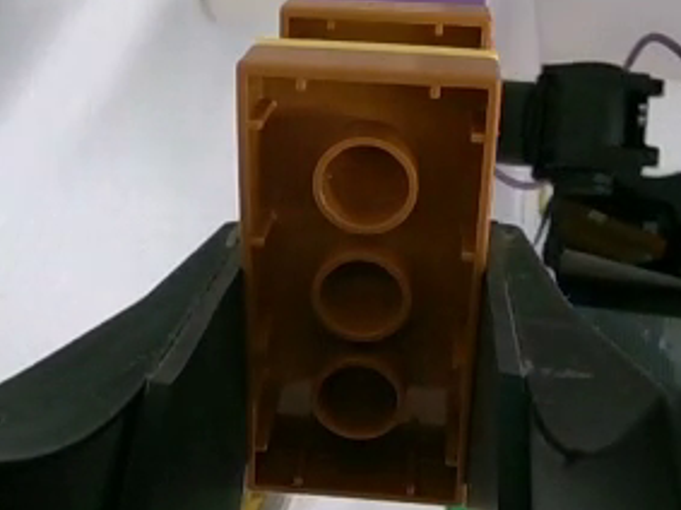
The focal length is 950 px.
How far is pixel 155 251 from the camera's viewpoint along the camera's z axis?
0.365 m

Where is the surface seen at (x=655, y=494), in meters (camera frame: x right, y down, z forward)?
(0.014, 0.011, 0.043)

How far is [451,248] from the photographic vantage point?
0.409 feet

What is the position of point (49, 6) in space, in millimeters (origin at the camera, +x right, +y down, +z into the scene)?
(-90, -77, 289)

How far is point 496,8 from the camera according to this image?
2.597 ft

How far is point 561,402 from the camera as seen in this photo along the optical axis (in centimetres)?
8.0

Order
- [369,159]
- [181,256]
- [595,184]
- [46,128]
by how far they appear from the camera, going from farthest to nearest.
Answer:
[595,184]
[181,256]
[46,128]
[369,159]

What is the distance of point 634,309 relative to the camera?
4.504 metres

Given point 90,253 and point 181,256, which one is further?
point 181,256

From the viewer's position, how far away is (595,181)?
638 mm

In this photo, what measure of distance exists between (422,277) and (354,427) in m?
0.023

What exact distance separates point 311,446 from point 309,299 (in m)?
0.022

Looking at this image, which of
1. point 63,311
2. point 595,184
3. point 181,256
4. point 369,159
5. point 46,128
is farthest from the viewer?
point 595,184

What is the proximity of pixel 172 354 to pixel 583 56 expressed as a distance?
0.956 meters

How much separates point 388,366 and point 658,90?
0.535m

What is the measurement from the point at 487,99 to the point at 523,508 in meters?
0.062

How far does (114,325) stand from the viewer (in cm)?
10.4

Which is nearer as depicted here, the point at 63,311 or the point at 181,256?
the point at 63,311

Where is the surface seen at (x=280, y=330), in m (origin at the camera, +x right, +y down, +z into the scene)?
(-0.008, 0.010, 0.133)

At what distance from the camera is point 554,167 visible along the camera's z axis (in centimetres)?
63.6

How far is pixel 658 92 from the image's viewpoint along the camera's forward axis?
23.96 inches

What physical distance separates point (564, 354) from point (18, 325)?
23.9 centimetres

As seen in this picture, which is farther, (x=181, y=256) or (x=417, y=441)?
(x=181, y=256)
